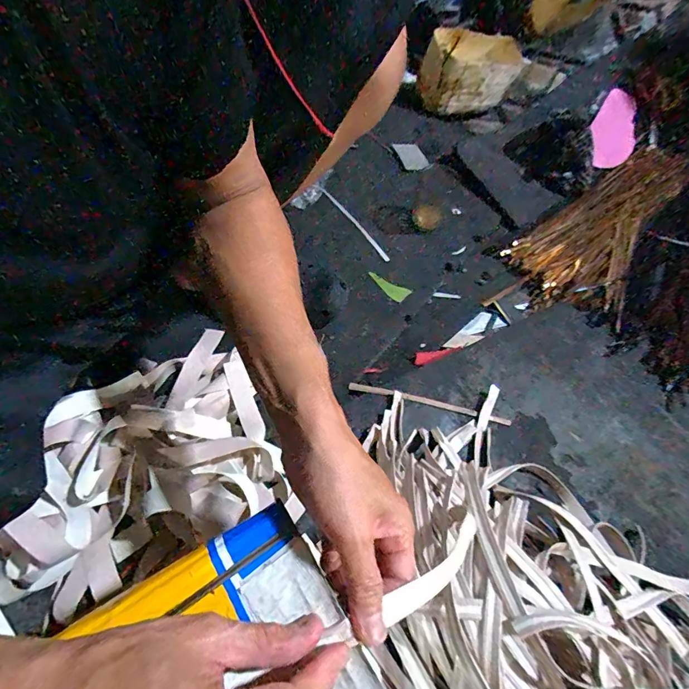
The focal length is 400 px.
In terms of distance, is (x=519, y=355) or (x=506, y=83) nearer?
(x=519, y=355)

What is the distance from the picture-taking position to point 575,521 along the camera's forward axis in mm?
439

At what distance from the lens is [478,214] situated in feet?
2.558

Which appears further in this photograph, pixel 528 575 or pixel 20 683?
pixel 528 575

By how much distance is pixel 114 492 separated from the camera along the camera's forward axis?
0.487 meters

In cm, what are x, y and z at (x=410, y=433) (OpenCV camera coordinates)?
(8.5, 11.5, 51.5)

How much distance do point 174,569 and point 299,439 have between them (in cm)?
11.5

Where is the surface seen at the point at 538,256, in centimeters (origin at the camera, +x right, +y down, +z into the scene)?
(33.7, -15.4, 69.7)

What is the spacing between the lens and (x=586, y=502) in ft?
1.614

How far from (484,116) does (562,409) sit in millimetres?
704

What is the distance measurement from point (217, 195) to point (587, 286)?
627 millimetres

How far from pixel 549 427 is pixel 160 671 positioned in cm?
51.9

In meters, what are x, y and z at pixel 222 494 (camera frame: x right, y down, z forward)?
(-0.131, 0.161, 0.432)

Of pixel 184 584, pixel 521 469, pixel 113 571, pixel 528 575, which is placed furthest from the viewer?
pixel 521 469

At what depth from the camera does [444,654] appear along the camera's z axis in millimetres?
351

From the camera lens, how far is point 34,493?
319 millimetres

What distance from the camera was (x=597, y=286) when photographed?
0.670 metres

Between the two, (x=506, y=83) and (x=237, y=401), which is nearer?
(x=237, y=401)

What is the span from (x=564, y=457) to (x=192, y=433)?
485mm

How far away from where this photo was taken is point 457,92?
0.865 meters

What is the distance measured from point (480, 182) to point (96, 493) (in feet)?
2.714

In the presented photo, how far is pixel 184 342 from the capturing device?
0.603 m

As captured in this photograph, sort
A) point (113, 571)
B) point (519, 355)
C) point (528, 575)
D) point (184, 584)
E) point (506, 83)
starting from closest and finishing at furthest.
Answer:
1. point (184, 584)
2. point (528, 575)
3. point (113, 571)
4. point (519, 355)
5. point (506, 83)
